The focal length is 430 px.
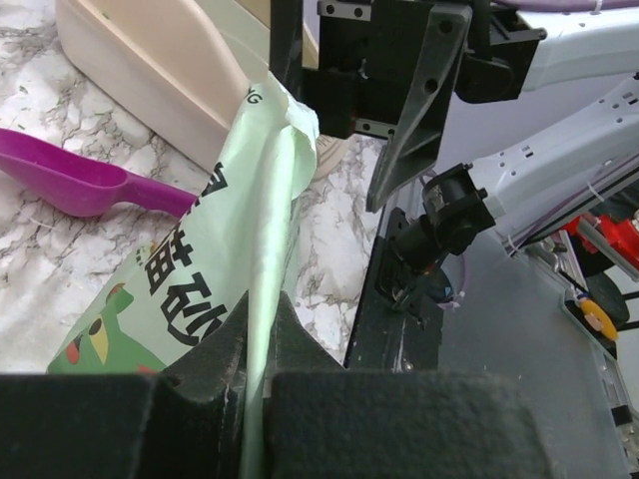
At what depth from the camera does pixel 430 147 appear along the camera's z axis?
30.7 cm

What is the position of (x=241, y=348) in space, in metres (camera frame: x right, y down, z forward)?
(-0.017, 0.023, 0.092)

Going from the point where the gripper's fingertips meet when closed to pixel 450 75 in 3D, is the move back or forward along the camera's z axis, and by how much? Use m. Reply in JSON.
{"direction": "forward", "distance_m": 0.124}

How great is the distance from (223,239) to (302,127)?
1.98 inches

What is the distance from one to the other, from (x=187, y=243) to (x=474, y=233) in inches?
17.88

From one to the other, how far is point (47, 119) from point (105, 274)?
17.7 cm

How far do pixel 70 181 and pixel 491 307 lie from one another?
63.0 centimetres

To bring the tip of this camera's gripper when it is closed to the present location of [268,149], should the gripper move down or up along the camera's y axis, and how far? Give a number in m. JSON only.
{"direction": "up", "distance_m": 0.052}

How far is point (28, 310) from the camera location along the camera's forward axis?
0.292 metres

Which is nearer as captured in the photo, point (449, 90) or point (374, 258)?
point (449, 90)

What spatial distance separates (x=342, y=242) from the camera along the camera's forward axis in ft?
1.886

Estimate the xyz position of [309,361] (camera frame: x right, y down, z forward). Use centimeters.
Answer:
(-0.2, 2.4, 8.5)

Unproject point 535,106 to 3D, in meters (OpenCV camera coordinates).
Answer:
(0.374, -0.231, 0.778)

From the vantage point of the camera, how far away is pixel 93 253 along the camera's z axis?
34.8 cm

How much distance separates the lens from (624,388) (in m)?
0.838

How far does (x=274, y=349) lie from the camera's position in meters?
0.091

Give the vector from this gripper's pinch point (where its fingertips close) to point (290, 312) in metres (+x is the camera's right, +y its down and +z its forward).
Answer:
(0.010, -0.001, -0.030)

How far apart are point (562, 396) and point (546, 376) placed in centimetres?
3.6

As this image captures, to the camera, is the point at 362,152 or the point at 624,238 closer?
the point at 362,152

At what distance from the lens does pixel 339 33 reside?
0.299 metres

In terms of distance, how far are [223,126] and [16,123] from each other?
0.188 m

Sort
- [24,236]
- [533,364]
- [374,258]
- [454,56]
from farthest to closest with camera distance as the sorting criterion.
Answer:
[533,364] > [374,258] > [24,236] > [454,56]

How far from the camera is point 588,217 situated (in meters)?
1.425

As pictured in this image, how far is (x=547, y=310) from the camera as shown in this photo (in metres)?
0.840

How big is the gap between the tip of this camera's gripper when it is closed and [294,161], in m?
0.049

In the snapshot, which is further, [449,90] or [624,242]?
[624,242]

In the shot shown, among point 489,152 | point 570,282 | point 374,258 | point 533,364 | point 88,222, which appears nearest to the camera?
point 88,222
